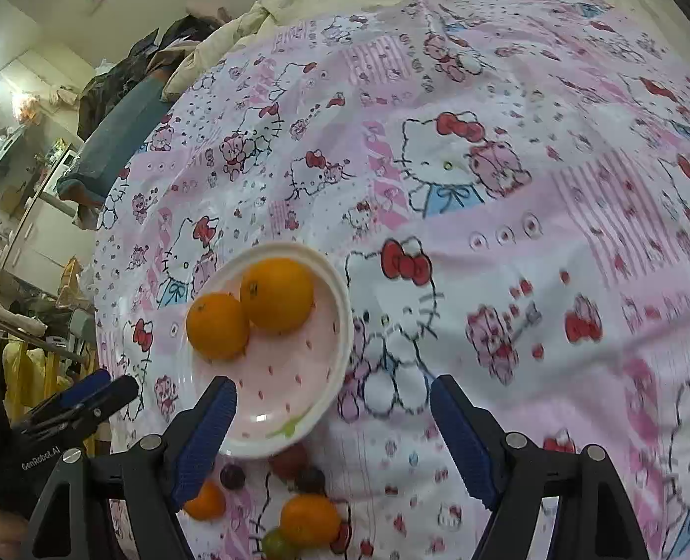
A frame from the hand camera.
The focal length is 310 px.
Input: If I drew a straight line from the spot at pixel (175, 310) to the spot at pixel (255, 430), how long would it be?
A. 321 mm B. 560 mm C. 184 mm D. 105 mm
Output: C
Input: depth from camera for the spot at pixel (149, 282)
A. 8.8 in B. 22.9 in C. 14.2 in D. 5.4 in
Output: C
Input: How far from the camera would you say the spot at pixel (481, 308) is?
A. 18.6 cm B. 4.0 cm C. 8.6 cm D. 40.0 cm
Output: A
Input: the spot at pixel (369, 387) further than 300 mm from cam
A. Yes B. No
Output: B
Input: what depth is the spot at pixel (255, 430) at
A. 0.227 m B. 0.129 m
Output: A
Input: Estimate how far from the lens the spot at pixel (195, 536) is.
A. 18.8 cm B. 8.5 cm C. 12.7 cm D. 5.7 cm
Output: A
